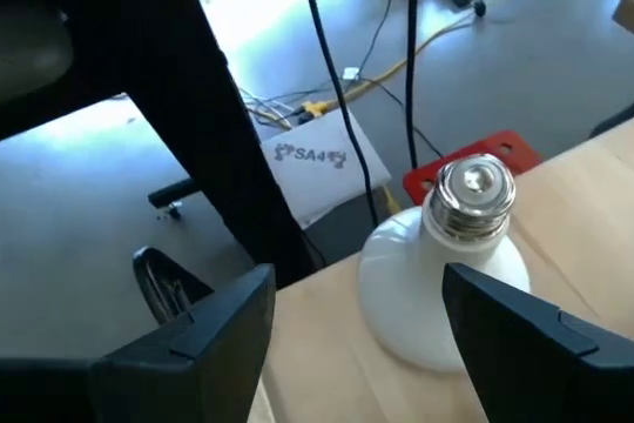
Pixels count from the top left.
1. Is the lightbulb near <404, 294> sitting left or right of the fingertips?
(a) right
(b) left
(a) right
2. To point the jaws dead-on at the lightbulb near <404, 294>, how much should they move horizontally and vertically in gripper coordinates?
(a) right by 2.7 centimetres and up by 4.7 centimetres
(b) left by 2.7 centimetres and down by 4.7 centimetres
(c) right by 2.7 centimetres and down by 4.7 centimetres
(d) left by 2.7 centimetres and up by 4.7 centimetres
(c) right by 2.7 centimetres and down by 4.7 centimetres
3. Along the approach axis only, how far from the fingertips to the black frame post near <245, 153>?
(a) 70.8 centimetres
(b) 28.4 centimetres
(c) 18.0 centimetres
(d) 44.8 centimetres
(b) 28.4 centimetres
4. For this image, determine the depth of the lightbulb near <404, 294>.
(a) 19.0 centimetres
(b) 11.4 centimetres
(a) 19.0 centimetres
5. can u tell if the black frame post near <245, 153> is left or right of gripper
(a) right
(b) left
(b) left
